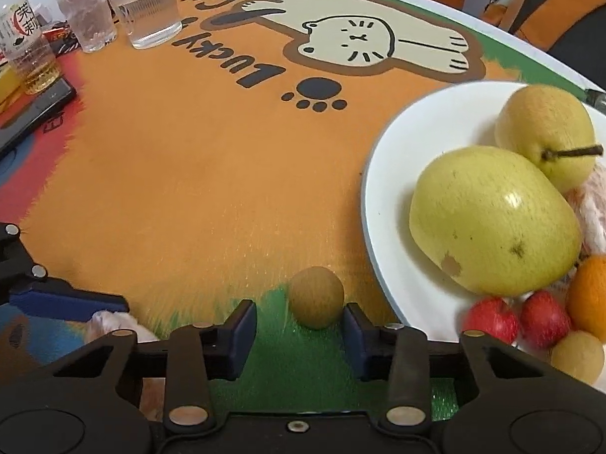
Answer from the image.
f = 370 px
Query: How much jaw opening does the small brown longan located at (316, 294) require?
Result: It measures about 25 millimeters.
Query: How far apart, point to point, are the stem located at (591, 151) and the small brown longan located at (316, 294)?
Result: It comes to 130 millimeters.
Query: Work out which of the large yellow-green pear located at (487, 216) and the small brown longan located at (316, 294) is closer to the camera.
Result: The large yellow-green pear sits closer.
